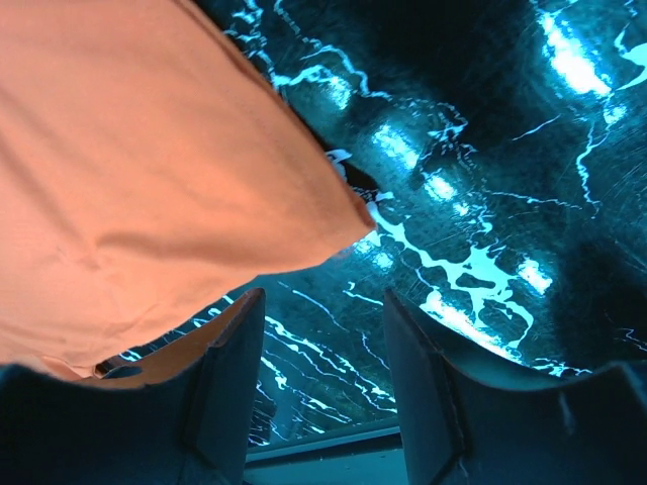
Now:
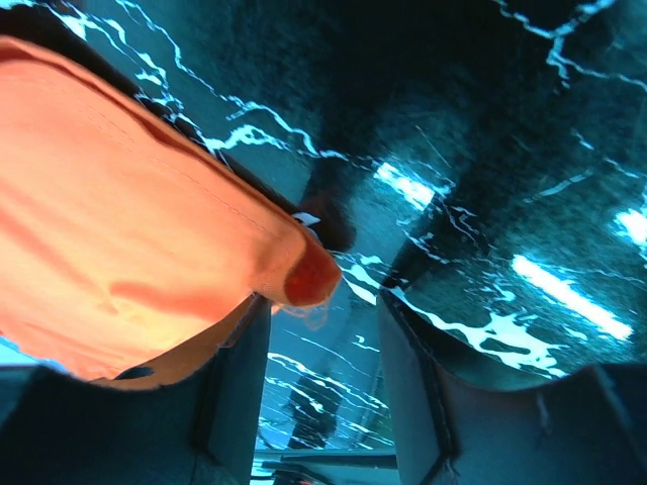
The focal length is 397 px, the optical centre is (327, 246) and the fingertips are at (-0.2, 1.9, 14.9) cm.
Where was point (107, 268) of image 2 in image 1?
[107, 215]
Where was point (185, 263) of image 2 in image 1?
[203, 204]
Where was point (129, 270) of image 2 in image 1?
[133, 215]
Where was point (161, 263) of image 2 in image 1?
[175, 205]
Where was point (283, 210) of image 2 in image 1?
[322, 148]
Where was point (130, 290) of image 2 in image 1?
[125, 240]
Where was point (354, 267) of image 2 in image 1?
[368, 203]
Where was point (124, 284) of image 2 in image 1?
[120, 233]
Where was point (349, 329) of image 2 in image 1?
[344, 276]
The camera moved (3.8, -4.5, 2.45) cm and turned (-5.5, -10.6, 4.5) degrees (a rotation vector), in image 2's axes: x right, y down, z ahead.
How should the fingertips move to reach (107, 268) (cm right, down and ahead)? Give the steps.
Match in image 1: (107, 215)
Lens distortion: small
Without the rotation = (107, 215) rotated by (5.5, 10.6, -4.5) degrees = (190, 194)
Parallax in x = 190 − 107 = 83 px
Pixels from centre = 190 − 327 = -137 px
Depth = (focal length × move right − pixels from centre × move ahead) ÷ parallax = (397 × 3.8 − (-137) × 2.45) ÷ 83 = (1508.6 − (-335.65)) ÷ 83 = 1844.25 ÷ 83 = 22.2 cm
Right of the camera = (x − centre x) × depth ÷ focal length = (107 − 327) × 22.2 ÷ 397 = -12.3 cm
Down from the camera = (y − centre y) × depth ÷ focal length = (268 − 246) × 22.2 ÷ 397 = 1.2 cm
From the fingertips = (right, down, depth) − fingertips = (-12.3, 1.2, 22.2) − (-0.2, 1.9, 14.9) = (-12.1, -0.7, 7.3) cm
If I closed now, would that point be between the fingertips? no
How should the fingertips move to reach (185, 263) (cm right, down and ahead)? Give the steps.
Match in image 1: (203, 204)
Lens distortion: small
Without the rotation = (203, 204) rotated by (5.5, 10.6, -4.5) degrees = (275, 174)
Parallax in x = 275 − 185 = 90 px
Pixels from centre = 275 − 327 = -52 px
Depth = (focal length × move right − pixels from centre × move ahead) ÷ parallax = (397 × 3.8 − (-52) × 2.45) ÷ 90 = (1508.6 − (-127.4)) ÷ 90 = 1636 ÷ 90 = 18.2 cm
Right of the camera = (x − centre x) × depth ÷ focal length = (185 − 327) × 18.2 ÷ 397 = -6.5 cm
Down from the camera = (y − centre y) × depth ÷ focal length = (263 − 246) × 18.2 ÷ 397 = 0.8 cm
From the fingertips = (right, down, depth) − fingertips = (-6.5, 0.8, 18.2) − (-0.2, 1.9, 14.9) = (-6.3, -1.1, 3.3) cm
If I closed now, would that point be between the fingertips? no
